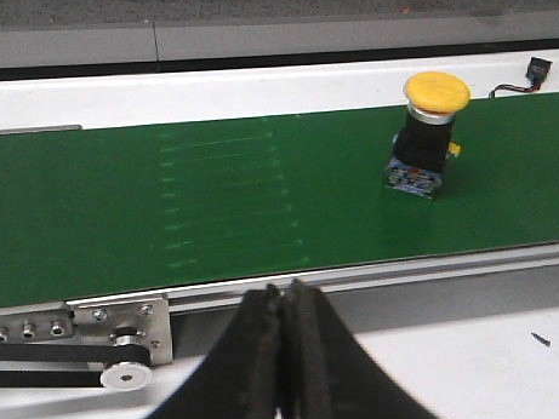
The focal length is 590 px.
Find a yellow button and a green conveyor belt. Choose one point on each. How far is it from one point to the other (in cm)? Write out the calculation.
Yellow button: pixel (433, 91), depth ≈ 34.8 cm
Green conveyor belt: pixel (61, 214), depth ≈ 36.0 cm
Difference across the image ≈ 23.3 cm
Depth difference = 36.0 - 34.8 = 1.2 cm
Straight-line distance = sqrt(difference across the image^2 + depth difference^2) = sqrt(23.3^2 + 1.2^2) = 23.3 cm
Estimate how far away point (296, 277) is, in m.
0.336
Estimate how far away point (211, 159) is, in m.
0.404
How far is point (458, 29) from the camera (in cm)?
64.3
